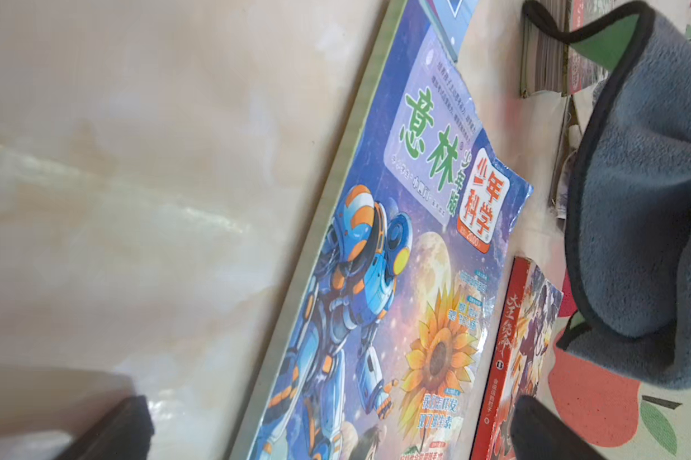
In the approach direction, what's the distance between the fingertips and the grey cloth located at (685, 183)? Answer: 0.126 metres
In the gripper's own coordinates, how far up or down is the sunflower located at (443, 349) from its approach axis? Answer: 0.089 metres down
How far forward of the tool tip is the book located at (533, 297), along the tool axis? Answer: 0.233 metres
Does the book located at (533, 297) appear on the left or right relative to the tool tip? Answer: Right
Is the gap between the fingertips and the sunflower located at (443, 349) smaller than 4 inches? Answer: No
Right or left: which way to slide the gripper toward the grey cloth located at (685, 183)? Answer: Right
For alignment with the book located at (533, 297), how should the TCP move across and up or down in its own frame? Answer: 0.204 metres right; 0.165 metres down
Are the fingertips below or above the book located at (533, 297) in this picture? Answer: Below
